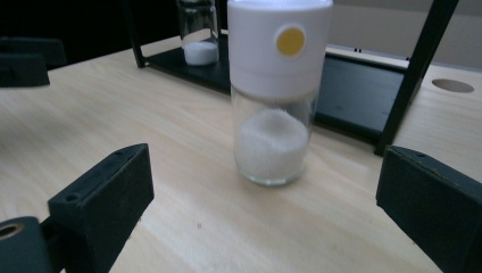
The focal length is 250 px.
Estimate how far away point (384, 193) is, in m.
0.089
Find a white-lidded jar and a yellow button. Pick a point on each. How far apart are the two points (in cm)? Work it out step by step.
White-lidded jar: at (279, 29), depth ~ 12.2 cm
Yellow button: at (290, 42), depth ~ 12.6 cm
Gap in the image plane ~ 0.8 cm
Depth gap = 12.6 - 12.2 = 0.4 cm
Distance = sqrt(gap in the image plane**2 + depth gap**2) = sqrt(0.8**2 + 0.4**2) = 0.9 cm
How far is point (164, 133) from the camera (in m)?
0.261
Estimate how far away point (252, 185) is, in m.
0.199
